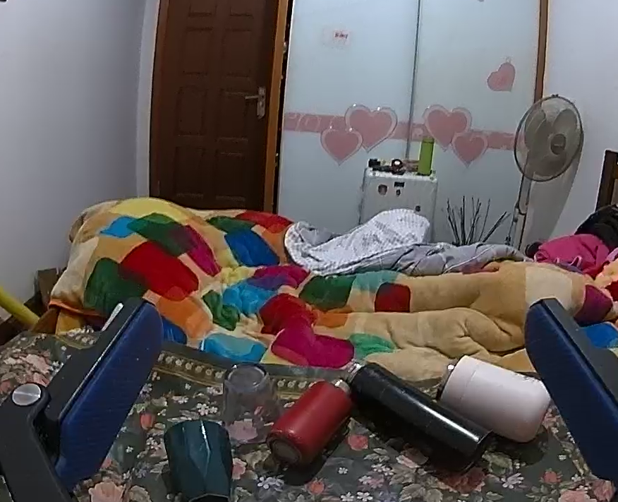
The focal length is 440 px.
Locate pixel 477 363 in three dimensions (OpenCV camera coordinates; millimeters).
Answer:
(213, 152, 521)

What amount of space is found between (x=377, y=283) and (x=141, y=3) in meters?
2.630

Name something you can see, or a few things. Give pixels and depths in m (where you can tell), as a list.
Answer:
- dark green faceted cup [197, 462]: 0.396 m
- red flask [310, 420]: 0.472 m
- fan [548, 141]: 1.781 m
- white flask [495, 395]: 0.480 m
- clear glass cup [250, 400]
- patchwork quilt [231, 282]: 1.104 m

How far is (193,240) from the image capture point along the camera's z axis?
108.8 centimetres

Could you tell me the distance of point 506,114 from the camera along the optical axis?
7.381ft

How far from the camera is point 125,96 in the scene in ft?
8.419

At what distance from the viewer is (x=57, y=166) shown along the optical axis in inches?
72.32

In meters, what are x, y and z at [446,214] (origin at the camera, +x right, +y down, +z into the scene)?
(0.795, -0.201, 2.419)

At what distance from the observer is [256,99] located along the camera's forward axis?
2.831 metres

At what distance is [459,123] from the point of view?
2273mm

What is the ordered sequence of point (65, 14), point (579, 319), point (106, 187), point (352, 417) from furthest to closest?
1. point (106, 187)
2. point (65, 14)
3. point (579, 319)
4. point (352, 417)

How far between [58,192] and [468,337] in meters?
1.925

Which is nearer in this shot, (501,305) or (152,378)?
(152,378)

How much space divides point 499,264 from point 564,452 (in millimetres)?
673

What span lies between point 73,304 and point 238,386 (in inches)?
24.59

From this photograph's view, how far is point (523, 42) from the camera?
2.106m

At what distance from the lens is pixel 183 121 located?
288.5 centimetres

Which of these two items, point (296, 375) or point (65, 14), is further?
point (65, 14)
